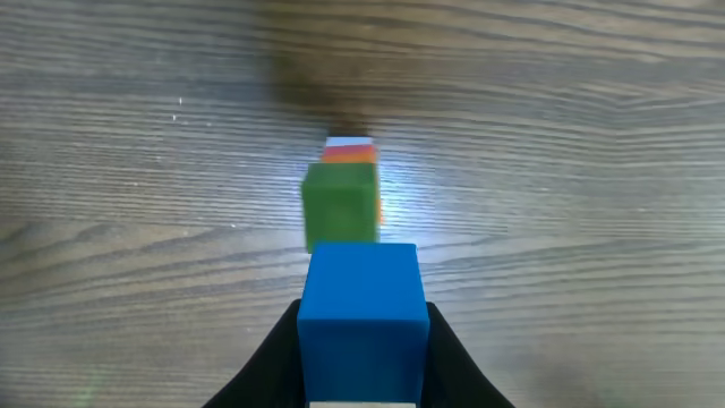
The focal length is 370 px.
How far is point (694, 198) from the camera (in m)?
0.234
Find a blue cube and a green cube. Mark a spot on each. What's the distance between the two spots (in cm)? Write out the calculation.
Blue cube: at (363, 297), depth ≈ 8.5 cm
Green cube: at (339, 204), depth ≈ 12.6 cm
Offset across the image ≈ 2.3 cm
Depth offset = 12.6 - 8.5 = 4.1 cm
Straight-line distance = sqrt(offset across the image^2 + depth offset^2) = sqrt(2.3^2 + 4.1^2) = 4.7 cm
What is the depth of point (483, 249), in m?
0.246
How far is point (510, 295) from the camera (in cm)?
25.8
